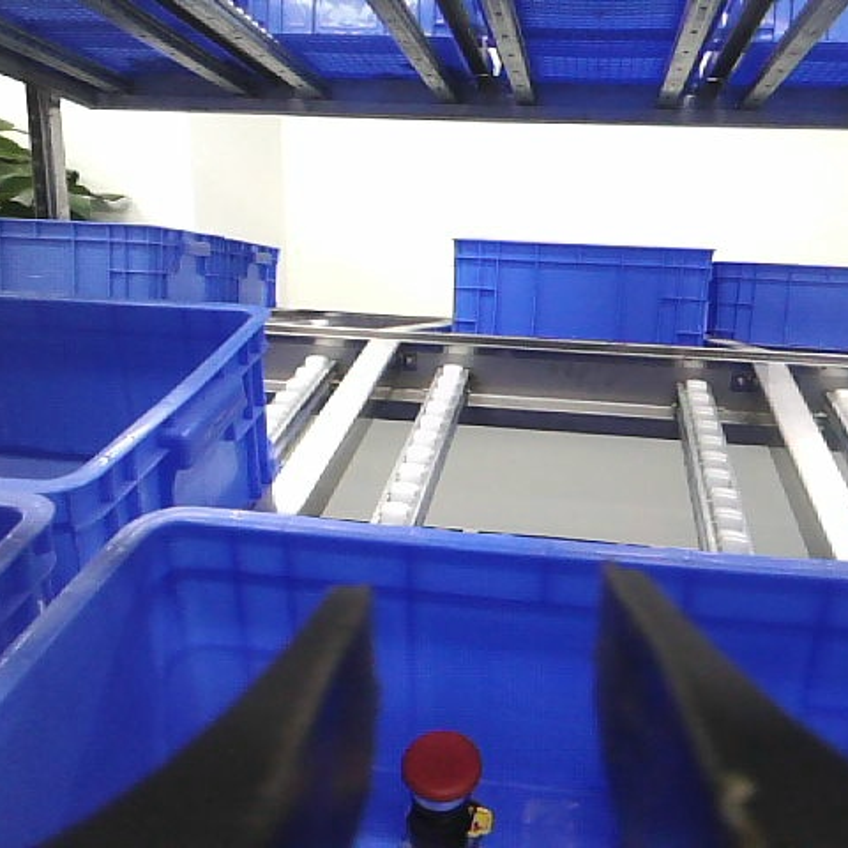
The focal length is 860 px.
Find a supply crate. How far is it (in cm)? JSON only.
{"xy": [601, 292], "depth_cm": 134.8}
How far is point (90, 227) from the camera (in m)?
1.475
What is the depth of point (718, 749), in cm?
7.4
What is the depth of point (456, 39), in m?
1.512
